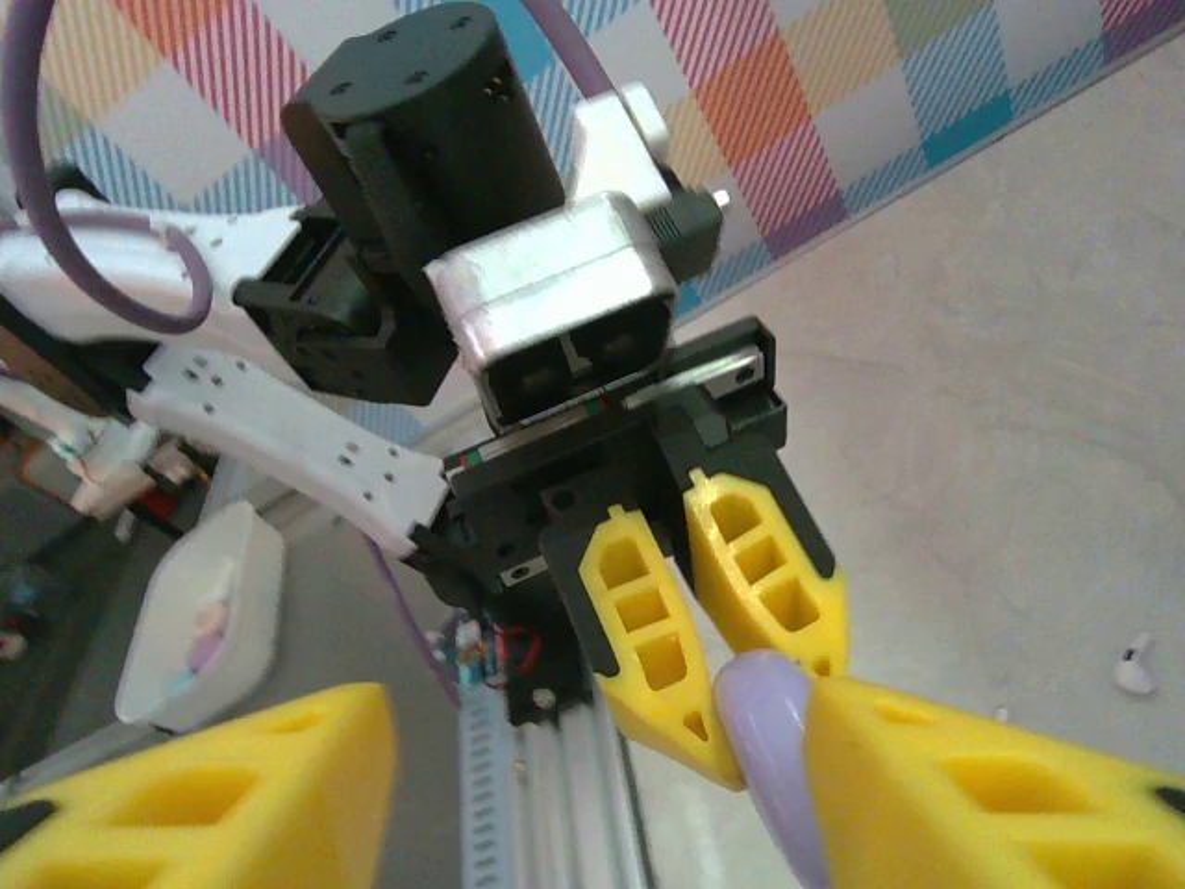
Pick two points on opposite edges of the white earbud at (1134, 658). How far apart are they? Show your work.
True size: about 2.6 cm
Endpoints: (1134, 639), (1134, 693)
Size in pixels = 693 - 639 = 54 px
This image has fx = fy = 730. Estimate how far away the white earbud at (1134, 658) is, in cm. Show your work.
Distance = focal length * true size / size in pixels = 730 * 2.6 / 54 = 35.1 cm
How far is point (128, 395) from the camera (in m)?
0.423
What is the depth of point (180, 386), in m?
0.427
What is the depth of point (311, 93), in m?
0.199
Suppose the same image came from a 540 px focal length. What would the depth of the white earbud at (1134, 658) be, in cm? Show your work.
Distance = focal length * true size / size in pixels = 540 * 2.6 / 54 = 26.0 cm
